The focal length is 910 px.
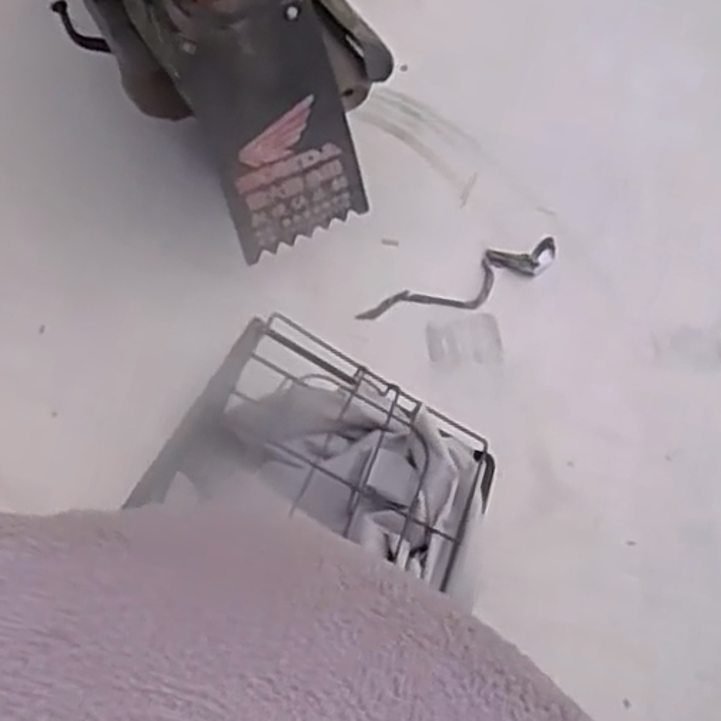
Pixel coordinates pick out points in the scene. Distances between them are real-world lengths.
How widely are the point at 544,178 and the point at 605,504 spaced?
32.12 inches

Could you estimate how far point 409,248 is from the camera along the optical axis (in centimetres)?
187.0

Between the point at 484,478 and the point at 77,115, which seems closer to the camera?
the point at 484,478

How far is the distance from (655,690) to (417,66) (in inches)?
57.86

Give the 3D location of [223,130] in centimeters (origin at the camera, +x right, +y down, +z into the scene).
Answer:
(-22.2, -37.7, 149.7)

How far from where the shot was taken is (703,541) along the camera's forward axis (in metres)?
1.615

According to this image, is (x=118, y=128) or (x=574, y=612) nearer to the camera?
(x=574, y=612)

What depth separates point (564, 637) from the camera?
1.493 m

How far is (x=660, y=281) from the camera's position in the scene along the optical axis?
6.365ft

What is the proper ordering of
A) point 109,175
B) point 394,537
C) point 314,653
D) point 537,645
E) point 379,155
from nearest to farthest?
point 314,653 < point 394,537 < point 537,645 < point 109,175 < point 379,155

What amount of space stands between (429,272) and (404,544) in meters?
1.095

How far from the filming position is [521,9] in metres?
2.519

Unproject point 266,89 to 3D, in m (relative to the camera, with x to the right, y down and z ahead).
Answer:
(-0.149, -0.437, 1.465)

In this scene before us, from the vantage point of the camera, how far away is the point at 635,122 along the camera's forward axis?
2323mm

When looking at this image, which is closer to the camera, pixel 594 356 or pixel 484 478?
pixel 484 478

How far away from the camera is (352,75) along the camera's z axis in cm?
161.6

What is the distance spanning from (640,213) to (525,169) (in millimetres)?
284

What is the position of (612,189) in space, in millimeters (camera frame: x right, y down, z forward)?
(598, -404, 2133)

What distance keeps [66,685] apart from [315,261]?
148.6 cm

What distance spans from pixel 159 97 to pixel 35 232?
37.4cm

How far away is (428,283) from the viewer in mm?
1831

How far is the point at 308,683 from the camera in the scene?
14.30 inches

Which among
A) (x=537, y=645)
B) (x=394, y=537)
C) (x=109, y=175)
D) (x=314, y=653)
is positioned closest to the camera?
(x=314, y=653)
